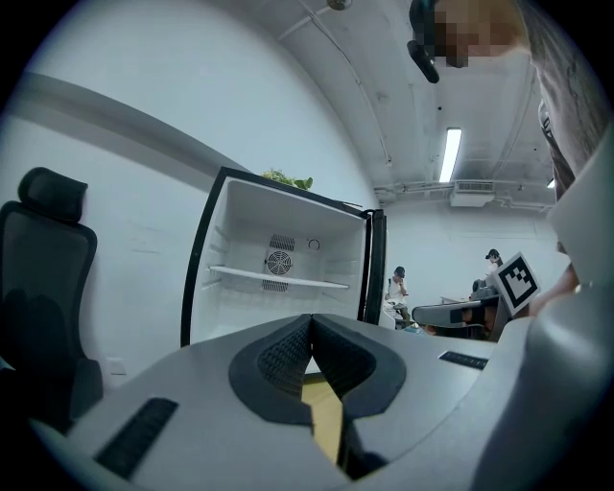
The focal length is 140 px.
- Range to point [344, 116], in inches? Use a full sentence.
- The depth of point [344, 116] is 60.5 inches.
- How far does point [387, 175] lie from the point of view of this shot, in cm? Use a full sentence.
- Point [387, 175] is at a depth of 245.4 centimetres.
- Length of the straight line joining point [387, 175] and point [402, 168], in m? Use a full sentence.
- Taking depth into account, point [387, 175] and point [402, 168] are 0.338 metres apart.
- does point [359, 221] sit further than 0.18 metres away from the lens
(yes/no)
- Yes.
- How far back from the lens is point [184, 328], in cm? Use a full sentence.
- In this image, the depth of point [184, 328] is roughly 20.4 centimetres.
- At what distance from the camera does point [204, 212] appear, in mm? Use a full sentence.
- Point [204, 212] has a depth from the camera of 250 millimetres.
